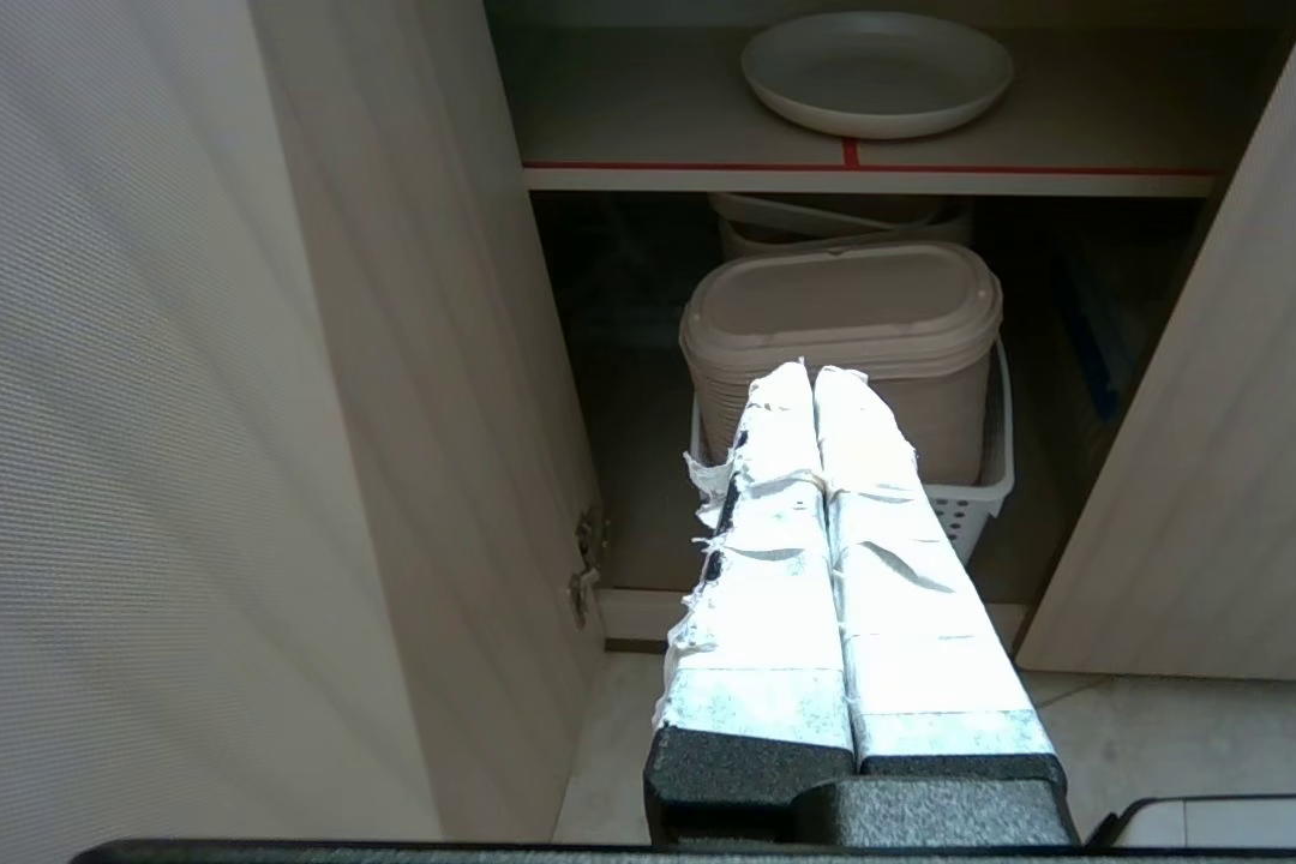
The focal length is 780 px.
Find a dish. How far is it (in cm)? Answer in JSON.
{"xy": [876, 72], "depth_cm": 61.7}
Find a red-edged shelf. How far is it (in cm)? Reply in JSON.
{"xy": [648, 114], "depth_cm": 58.5}
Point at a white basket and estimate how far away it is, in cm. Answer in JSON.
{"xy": [979, 491], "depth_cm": 60.9}
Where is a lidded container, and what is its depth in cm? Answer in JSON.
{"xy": [841, 324], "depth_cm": 56.4}
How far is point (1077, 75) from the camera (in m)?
0.598
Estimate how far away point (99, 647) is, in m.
0.233
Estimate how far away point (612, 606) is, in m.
0.749
